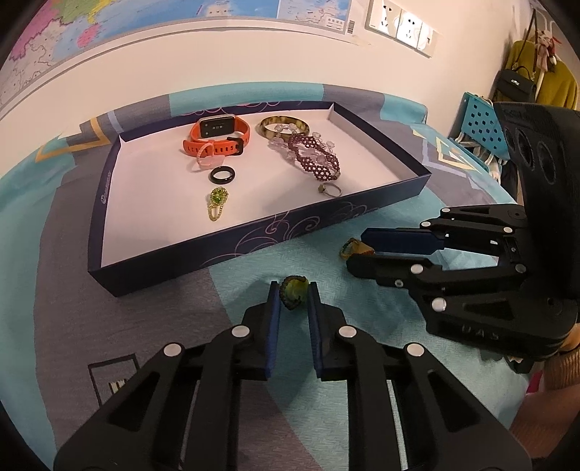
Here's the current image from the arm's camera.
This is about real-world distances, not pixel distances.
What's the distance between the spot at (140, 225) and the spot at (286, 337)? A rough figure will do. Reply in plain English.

Going straight from the spot at (140, 225) to the spot at (286, 337) covers 13 centimeters.

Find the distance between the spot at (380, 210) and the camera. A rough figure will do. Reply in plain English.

In this image, the depth of the spot at (380, 210) is roughly 19 centimeters.

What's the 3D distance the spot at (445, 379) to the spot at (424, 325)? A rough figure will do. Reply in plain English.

The distance separating the spot at (445, 379) and the spot at (424, 325) is roughly 9 centimeters.

